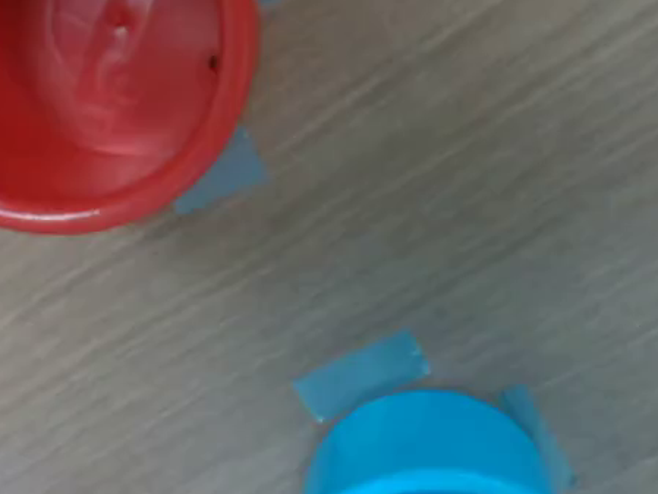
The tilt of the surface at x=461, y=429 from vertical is 6°.
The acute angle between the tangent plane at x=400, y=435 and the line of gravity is 7°.
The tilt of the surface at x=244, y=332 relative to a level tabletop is 0°.
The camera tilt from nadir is 15°.
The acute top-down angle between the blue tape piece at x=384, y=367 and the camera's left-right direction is 27°.
